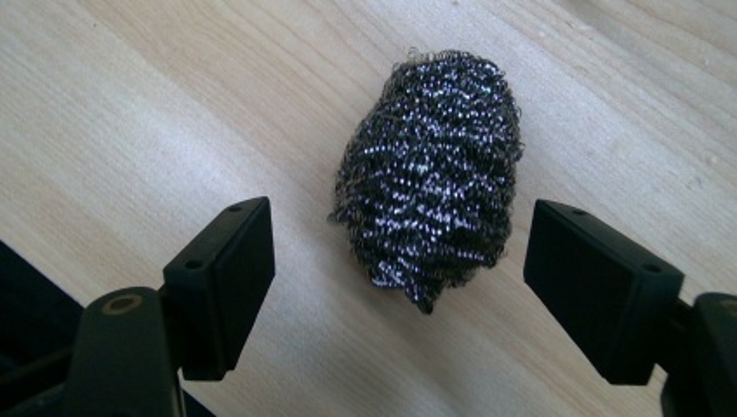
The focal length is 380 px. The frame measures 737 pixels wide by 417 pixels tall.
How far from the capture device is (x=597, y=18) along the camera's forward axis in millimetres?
131

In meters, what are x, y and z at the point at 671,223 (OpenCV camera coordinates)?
(0.108, 0.005, 0.133)

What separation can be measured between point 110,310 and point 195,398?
10.6 centimetres

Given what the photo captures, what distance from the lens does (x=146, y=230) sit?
0.473ft

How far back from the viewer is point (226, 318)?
0.232 ft

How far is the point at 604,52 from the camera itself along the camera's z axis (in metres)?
0.13

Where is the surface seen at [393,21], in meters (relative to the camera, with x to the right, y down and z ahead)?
(0.009, -0.067, 0.135)

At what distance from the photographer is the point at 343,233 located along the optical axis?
0.14 meters

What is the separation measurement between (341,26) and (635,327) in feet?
0.41

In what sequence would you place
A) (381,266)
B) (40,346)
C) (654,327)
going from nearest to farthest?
(654,327) → (381,266) → (40,346)

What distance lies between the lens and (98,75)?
142mm

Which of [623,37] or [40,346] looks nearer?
[623,37]

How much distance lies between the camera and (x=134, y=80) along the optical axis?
0.14 meters

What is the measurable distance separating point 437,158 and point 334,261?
6.6 centimetres

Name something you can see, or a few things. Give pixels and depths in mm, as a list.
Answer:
- steel wool scourer [430, 174]: 91 mm

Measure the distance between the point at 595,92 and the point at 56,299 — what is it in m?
0.22

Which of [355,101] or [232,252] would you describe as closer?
[232,252]

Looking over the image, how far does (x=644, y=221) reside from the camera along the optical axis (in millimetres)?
134
